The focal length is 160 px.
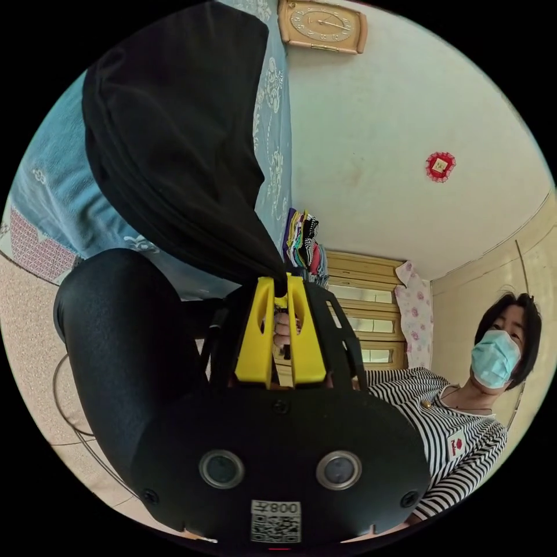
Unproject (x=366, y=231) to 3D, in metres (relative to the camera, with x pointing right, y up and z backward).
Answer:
(0.924, 0.579, -1.564)

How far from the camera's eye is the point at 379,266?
77.13 inches

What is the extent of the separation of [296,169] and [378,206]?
2.570ft

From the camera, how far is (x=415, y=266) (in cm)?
193.8

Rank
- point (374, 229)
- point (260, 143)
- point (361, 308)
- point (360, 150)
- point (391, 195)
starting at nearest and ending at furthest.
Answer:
point (260, 143) < point (360, 150) < point (391, 195) < point (374, 229) < point (361, 308)

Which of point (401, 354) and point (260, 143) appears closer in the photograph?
point (260, 143)

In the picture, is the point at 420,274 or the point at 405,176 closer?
the point at 405,176

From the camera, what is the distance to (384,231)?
4.885ft

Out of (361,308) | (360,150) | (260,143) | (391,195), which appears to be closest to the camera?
(260,143)

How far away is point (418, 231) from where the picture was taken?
51.85 inches

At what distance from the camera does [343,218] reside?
1.460 metres

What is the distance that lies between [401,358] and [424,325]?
21.22 inches

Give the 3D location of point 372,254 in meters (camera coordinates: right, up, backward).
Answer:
(1.226, 0.409, -1.966)

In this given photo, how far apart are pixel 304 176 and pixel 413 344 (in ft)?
7.274

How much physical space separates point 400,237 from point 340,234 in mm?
708

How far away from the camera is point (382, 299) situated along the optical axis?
1895mm

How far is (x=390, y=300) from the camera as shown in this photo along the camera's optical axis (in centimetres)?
188.0

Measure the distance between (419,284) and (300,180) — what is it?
2.134m

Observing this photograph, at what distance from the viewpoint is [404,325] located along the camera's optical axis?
5.595 ft

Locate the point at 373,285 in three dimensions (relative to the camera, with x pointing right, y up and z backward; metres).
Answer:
(1.192, -0.010, -1.918)

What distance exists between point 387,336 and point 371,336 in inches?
10.04

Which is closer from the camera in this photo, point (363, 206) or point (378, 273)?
point (363, 206)

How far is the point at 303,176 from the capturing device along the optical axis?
3.546 ft
